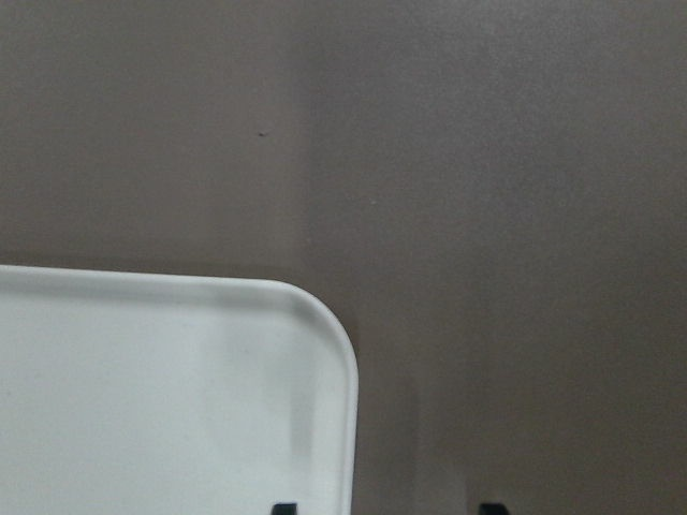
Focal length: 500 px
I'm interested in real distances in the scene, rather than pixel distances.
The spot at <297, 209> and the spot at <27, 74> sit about 5.6 inches from each other.
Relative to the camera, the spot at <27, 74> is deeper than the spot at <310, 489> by 1.7 inches.
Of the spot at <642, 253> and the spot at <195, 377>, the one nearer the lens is the spot at <642, 253>.
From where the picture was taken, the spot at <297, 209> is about 7.5 inches away.
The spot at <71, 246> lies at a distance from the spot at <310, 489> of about 5.5 inches.
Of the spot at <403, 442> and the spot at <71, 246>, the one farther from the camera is the spot at <71, 246>.
